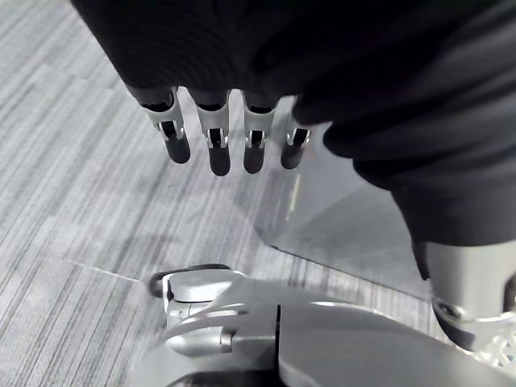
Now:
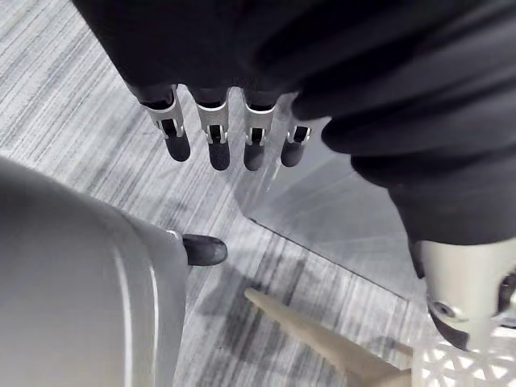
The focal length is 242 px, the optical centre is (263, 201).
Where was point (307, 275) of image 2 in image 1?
[332, 290]
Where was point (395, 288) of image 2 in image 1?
[415, 291]
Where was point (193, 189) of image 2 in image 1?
[218, 227]
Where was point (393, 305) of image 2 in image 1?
[416, 308]
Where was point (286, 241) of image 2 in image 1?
[307, 262]
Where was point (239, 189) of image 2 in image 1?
[257, 222]
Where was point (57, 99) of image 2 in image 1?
[92, 168]
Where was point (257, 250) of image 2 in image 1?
[283, 273]
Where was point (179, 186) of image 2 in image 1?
[205, 227]
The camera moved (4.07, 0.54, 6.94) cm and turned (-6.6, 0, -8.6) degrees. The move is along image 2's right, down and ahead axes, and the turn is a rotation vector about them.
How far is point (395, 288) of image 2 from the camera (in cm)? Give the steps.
In image 1: (415, 291)
Lens distortion: small
Corrected for the turn = (415, 291) rotated by (6.6, 0, 8.6) degrees = (396, 281)
Shift in y = 281 - 288 = -7 px, too small to triangulate
Estimated depth ≈ 60.5 cm
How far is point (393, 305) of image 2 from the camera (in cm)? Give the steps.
In image 1: (416, 308)
Lens distortion: small
Corrected for the turn = (416, 308) rotated by (6.6, 0, 8.6) degrees = (394, 296)
Shift in y = 296 - 305 = -9 px, too small to triangulate
Estimated depth ≈ 63.0 cm
